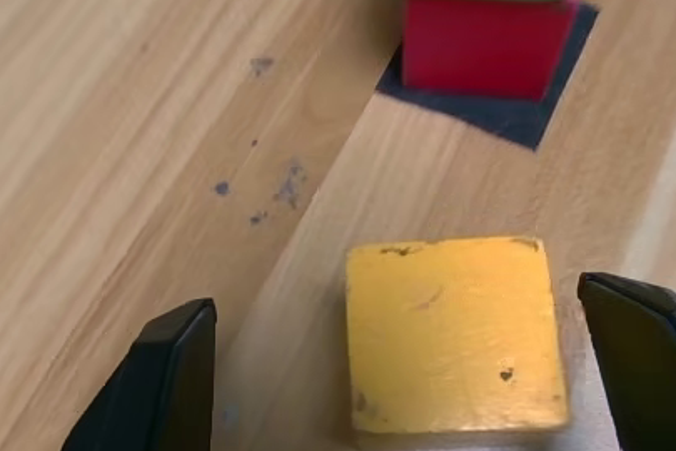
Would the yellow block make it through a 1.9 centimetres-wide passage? No.
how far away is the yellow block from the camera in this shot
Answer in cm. 12.9
